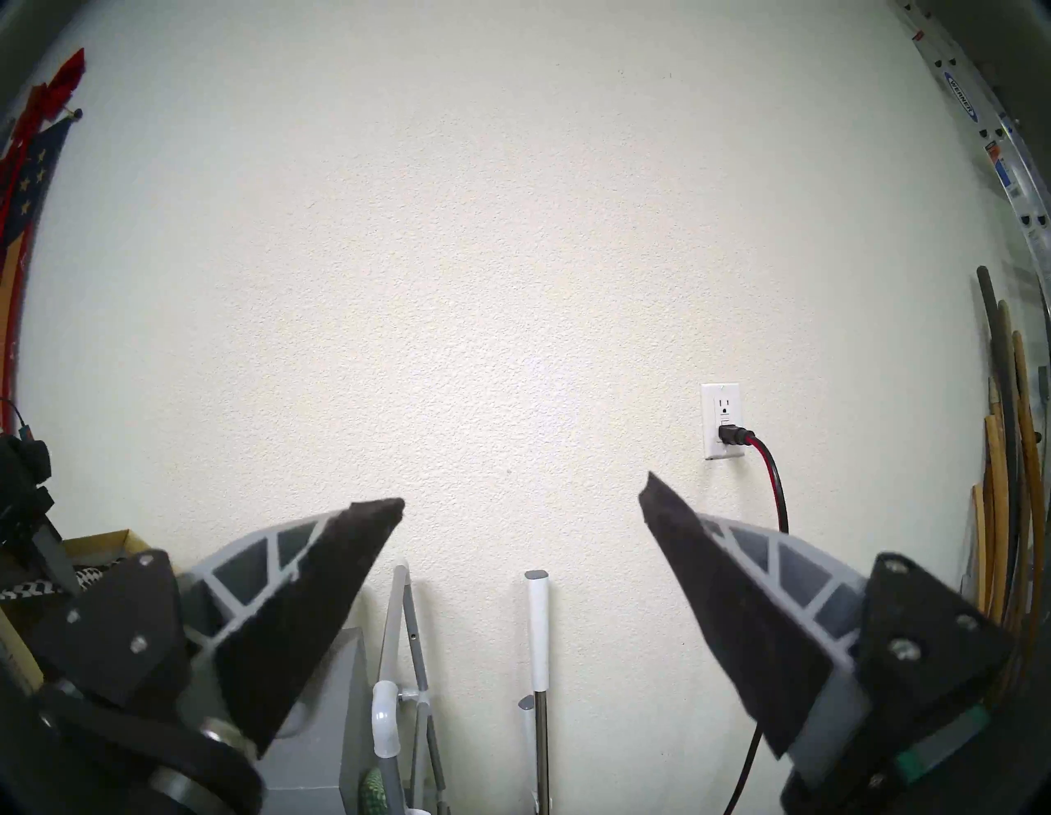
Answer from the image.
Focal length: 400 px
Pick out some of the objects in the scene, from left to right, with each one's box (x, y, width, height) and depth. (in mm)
gray metal folding frame: [373, 564, 78, 251]; 229 mm
white and metal pole: [525, 570, 25, 245]; 495 mm
white electrical outlet: [702, 383, 43, 77]; 592 mm
black power cord: [718, 425, 71, 390]; 568 mm

